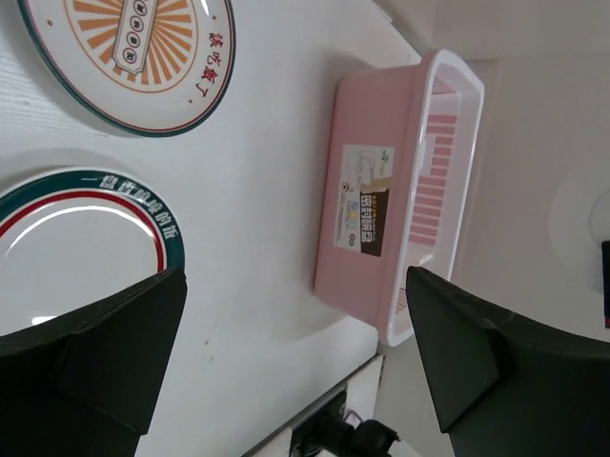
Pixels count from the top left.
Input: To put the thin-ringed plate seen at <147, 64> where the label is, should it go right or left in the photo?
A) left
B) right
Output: B
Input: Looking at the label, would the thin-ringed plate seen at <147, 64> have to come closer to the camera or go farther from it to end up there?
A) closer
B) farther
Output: B
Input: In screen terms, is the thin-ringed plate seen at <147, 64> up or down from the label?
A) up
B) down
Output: A
